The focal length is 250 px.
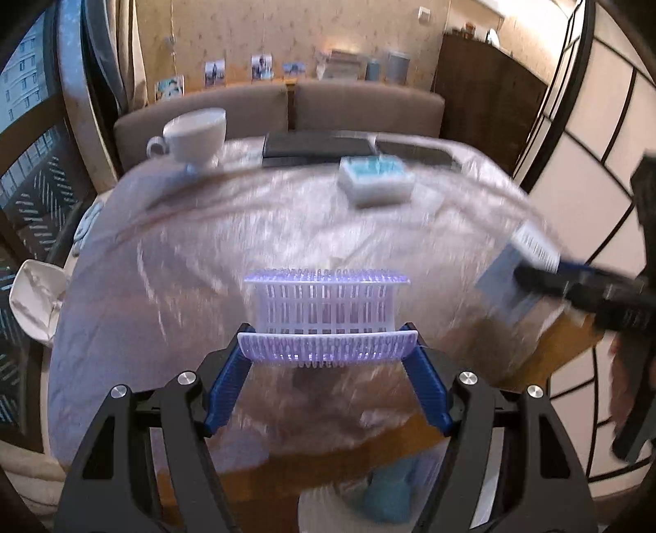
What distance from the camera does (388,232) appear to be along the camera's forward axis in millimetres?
240

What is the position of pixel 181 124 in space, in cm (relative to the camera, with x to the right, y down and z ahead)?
(-19.3, -19.4, 25.8)

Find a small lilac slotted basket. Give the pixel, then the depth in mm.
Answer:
(326,305), 100 mm

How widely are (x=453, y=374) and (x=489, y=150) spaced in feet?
6.406

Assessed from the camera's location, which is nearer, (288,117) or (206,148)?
(206,148)

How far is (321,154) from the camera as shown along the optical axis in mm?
303

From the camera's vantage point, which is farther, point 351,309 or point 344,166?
point 344,166

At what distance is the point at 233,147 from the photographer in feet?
1.081

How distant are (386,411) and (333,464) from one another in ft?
0.159

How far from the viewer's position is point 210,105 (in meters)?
0.927

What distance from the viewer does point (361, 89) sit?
1077mm

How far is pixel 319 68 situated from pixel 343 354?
1.571 metres

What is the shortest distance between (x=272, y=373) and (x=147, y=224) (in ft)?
0.691

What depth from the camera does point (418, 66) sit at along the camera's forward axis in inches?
48.11

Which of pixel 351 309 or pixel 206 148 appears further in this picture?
pixel 206 148

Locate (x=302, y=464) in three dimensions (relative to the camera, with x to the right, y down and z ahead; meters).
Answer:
(-0.013, 0.116, 0.116)

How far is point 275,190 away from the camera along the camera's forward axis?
26.6cm

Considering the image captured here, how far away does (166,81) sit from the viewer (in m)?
0.875
